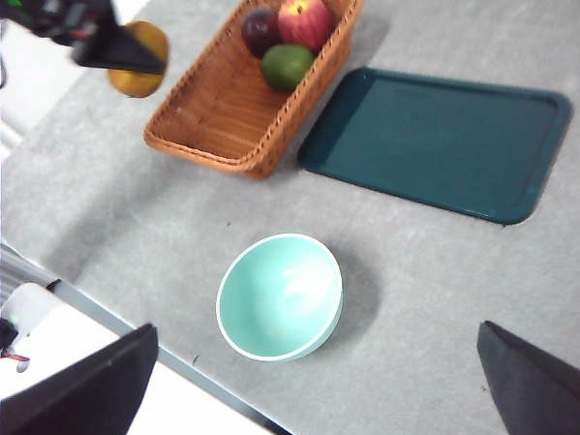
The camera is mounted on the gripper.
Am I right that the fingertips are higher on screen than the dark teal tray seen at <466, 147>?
no

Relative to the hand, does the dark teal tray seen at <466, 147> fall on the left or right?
right

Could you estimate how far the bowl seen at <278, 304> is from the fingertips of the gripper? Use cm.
around 31.9 cm

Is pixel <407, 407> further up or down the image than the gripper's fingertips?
down

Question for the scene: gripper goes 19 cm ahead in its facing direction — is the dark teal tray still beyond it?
yes

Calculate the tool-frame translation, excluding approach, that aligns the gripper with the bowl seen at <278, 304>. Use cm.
4.0 cm to the left; 15.5 cm down

